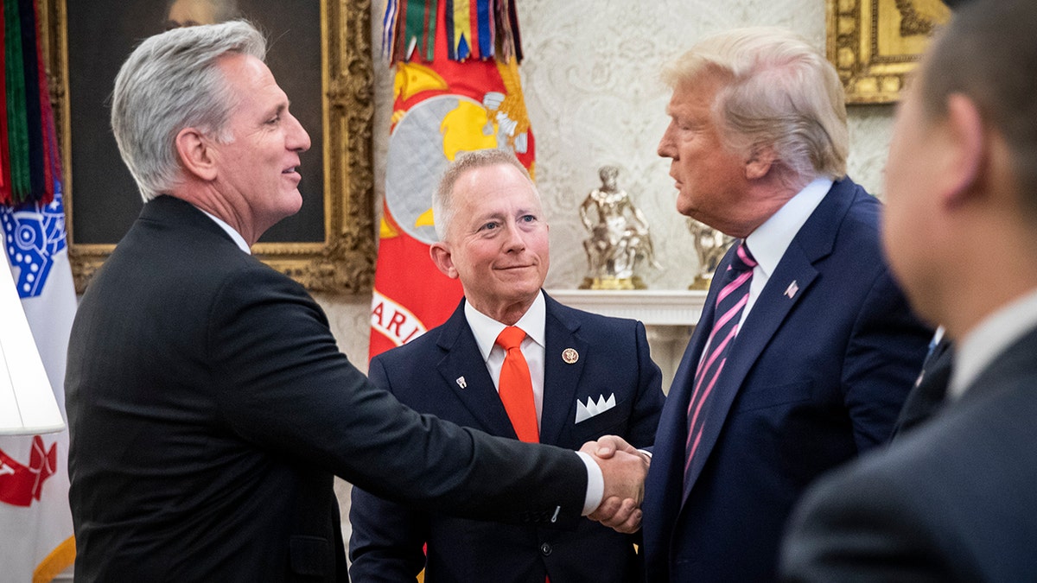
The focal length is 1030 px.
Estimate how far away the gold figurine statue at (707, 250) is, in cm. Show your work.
Edge pixels: (692, 218), (694, 290)
Real size ≈ 32.4 cm
Apparent size = √((694 − 692)² + (290 − 218)²) = 72 px
Distance = focal length × real size ÷ apparent size = 1030 × 32.4 ÷ 72 = 463.5 cm
